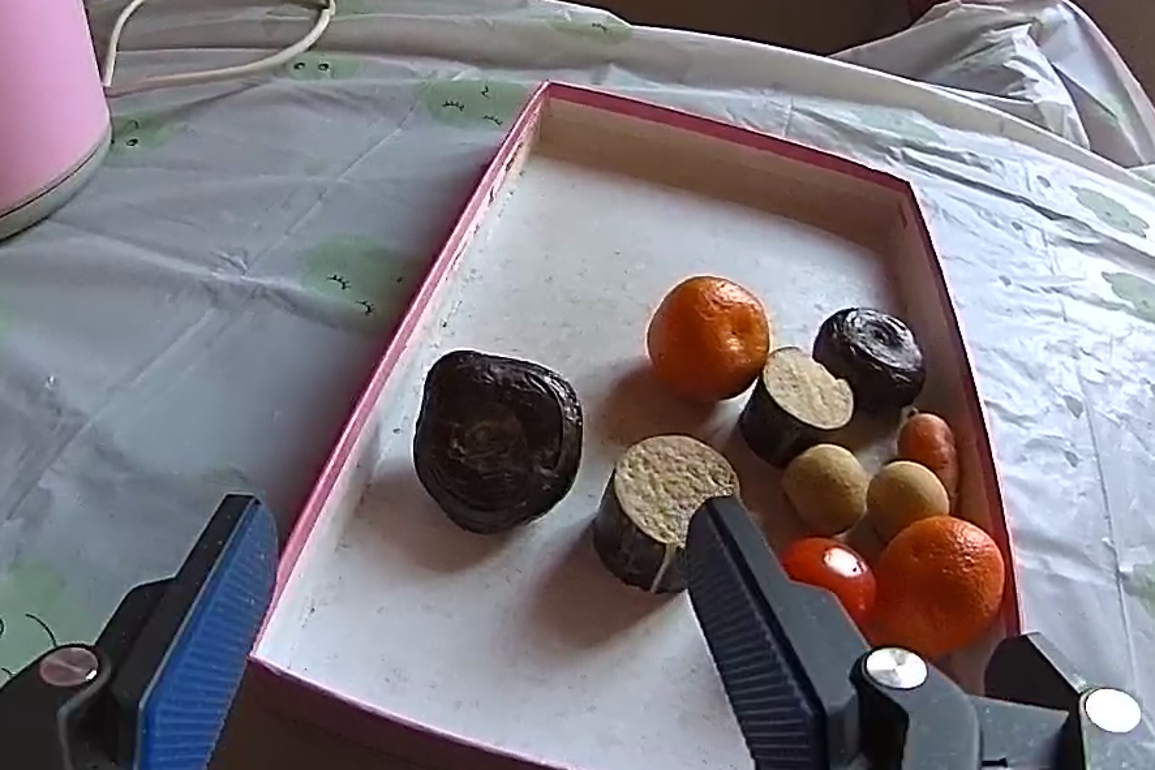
Prompt: With the gripper opened to 27 millimetres, will the orange at x=709, y=332 fit between the fingers? Reply YES or NO.
Response: NO.

Prompt: Which is the more distant of the orange at x=709, y=332 and the shallow pink-edged cardboard tray at x=507, y=657?
Response: orange

